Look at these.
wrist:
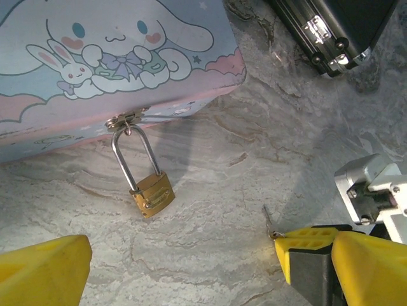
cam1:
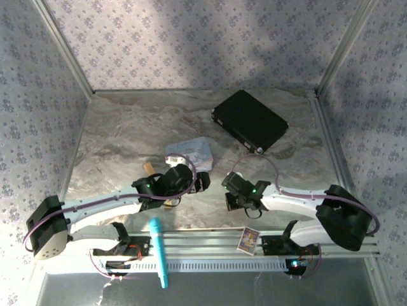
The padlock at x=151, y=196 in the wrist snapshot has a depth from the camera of 18.4 cm.
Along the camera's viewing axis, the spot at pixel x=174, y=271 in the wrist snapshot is 20.1 cm out.
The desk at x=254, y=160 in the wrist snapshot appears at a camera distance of 26.1 cm.
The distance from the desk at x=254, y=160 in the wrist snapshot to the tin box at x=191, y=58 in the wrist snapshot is 13.8 cm.
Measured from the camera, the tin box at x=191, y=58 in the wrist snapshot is 15.7 cm away.
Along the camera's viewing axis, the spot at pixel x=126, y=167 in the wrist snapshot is 17.2 cm out.
